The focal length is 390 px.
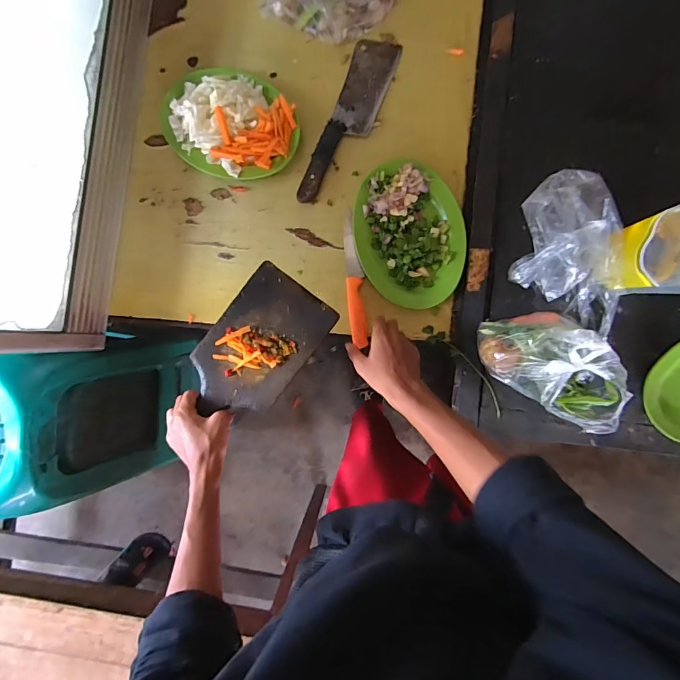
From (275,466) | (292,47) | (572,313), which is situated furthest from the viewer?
(275,466)

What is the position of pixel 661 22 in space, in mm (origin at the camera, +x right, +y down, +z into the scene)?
(521, -516, 639)

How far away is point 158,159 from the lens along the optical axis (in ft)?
2.380

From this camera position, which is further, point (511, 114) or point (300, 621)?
point (511, 114)

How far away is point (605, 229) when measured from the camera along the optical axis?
1.872 ft

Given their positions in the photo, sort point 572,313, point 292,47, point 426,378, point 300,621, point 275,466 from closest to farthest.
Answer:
1. point 300,621
2. point 572,313
3. point 292,47
4. point 426,378
5. point 275,466

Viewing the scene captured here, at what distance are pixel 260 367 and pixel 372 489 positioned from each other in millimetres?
236

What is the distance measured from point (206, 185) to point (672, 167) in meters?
0.788

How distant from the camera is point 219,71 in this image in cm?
71.0

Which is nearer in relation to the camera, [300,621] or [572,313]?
[300,621]

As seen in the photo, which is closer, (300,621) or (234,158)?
(300,621)

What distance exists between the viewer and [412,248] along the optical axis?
660 mm

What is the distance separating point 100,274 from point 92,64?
34.1cm

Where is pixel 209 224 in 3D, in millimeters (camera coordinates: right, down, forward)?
(-235, -208, 711)

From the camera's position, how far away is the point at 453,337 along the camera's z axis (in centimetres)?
66.9

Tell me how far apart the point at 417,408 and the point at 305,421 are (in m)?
1.074

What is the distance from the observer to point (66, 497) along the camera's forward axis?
0.693 meters

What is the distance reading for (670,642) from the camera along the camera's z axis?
20.5 cm

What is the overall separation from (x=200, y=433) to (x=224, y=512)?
125.6 centimetres

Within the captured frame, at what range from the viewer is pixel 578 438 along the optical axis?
2.123ft

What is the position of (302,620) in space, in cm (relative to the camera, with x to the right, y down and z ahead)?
(-2.4, 18.0, 25.3)

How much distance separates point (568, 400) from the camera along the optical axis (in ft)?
2.034

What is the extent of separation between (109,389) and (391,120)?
741 mm
